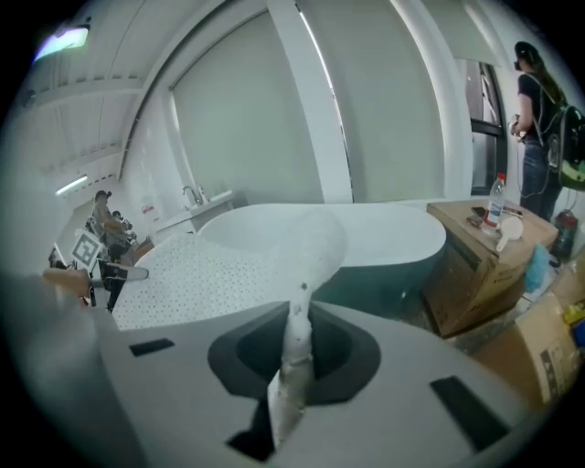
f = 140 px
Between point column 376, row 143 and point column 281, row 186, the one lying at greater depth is point column 281, row 186.
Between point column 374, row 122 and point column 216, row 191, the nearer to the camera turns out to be point column 374, row 122.
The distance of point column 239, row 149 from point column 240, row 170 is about 20 cm.
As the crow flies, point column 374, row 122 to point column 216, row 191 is 170 cm.
